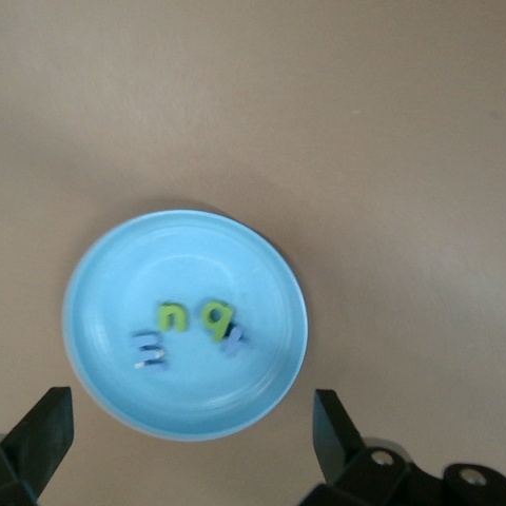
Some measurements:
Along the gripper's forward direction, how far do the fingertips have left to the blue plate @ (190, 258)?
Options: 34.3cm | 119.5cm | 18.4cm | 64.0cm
18.4cm
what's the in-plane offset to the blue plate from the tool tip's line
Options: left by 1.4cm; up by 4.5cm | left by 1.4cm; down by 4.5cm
left by 1.4cm; up by 4.5cm
